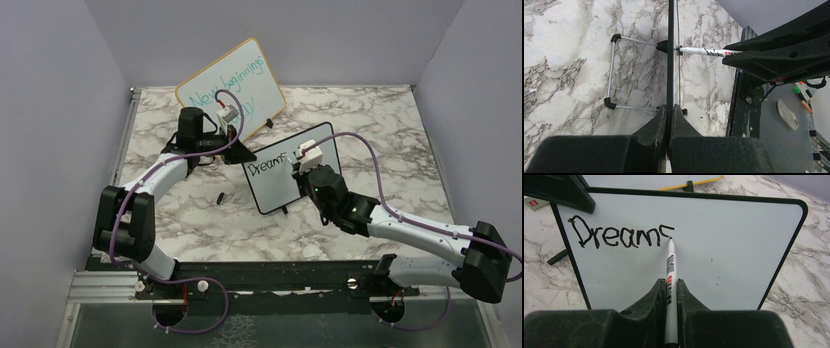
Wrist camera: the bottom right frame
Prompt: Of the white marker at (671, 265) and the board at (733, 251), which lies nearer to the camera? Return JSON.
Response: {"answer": "white marker"}

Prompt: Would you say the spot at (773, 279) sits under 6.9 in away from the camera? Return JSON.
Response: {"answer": false}

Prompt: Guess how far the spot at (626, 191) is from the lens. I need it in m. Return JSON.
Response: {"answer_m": 0.163}

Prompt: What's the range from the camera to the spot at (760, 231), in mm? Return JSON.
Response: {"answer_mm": 196}

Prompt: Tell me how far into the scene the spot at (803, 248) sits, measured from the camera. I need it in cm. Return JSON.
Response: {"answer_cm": 40.6}

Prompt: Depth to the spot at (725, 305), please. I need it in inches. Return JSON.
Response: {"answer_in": 10.4}

